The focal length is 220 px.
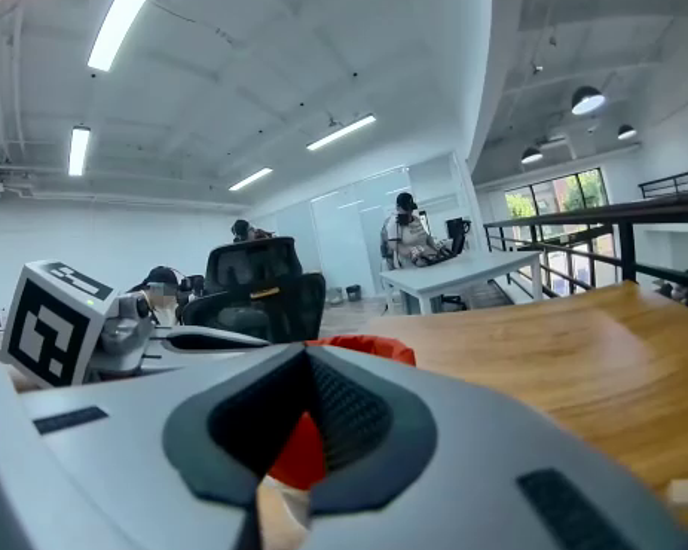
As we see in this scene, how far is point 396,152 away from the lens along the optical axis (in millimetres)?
3745

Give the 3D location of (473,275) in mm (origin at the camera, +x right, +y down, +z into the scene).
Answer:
(773, 21, 1290)

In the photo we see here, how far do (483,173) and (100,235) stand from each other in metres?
8.43

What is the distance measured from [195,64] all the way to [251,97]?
1.04 meters

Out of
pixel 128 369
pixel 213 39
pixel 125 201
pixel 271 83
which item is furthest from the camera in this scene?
pixel 125 201

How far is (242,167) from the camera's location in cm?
467.5

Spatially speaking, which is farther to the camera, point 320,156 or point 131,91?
point 320,156

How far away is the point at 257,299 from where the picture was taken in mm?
794

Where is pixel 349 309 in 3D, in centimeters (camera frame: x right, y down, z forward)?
(10.9, 62.3, 403.7)

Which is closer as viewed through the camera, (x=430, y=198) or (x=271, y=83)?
(x=271, y=83)

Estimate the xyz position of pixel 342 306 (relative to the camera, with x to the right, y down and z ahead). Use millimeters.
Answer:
(-25, 609, 4307)

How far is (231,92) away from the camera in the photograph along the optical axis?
7.763 ft

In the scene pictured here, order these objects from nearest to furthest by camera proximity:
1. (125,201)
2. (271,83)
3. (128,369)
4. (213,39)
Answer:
(128,369)
(213,39)
(271,83)
(125,201)

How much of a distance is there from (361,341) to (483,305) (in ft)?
9.39

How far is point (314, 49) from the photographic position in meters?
2.01

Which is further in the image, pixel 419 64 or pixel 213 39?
pixel 419 64

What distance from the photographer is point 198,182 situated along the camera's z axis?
164.40 inches

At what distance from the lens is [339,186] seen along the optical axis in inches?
170.66

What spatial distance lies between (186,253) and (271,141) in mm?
3076

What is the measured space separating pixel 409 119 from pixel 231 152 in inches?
145.93

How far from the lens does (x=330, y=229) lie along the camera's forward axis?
462.7cm

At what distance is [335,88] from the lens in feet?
9.33

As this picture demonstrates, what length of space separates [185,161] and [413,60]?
482.5 cm
